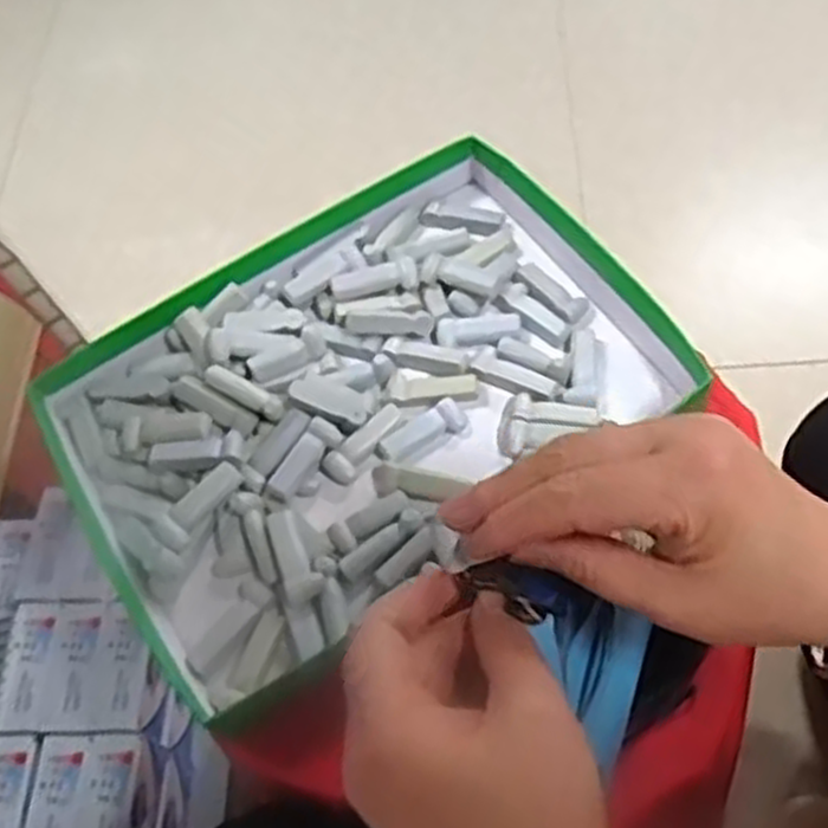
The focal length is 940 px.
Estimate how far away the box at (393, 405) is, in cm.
52.4
